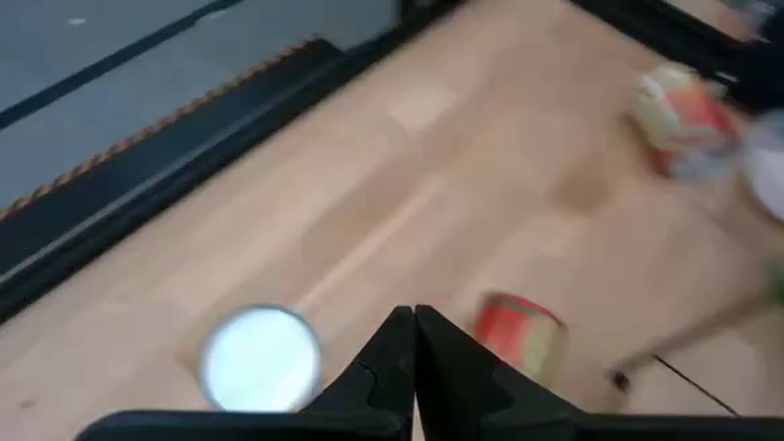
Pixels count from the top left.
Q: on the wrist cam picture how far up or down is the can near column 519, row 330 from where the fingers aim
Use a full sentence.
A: The vertical component of the can near column 519, row 330's offset from the gripper axis, in the wrist image, is 10.3cm down.
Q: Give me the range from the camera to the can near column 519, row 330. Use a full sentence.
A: The picture puts the can near column 519, row 330 at a depth of 30.3cm.
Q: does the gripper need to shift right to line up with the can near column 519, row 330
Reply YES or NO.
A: YES
